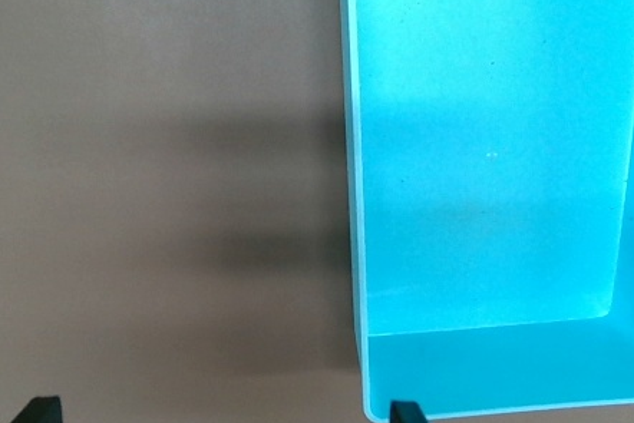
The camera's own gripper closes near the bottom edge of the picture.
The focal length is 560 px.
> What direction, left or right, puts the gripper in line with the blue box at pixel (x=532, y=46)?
right
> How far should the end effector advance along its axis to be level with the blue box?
roughly 0.257 meters
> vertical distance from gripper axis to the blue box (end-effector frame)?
up: 0.153 meters
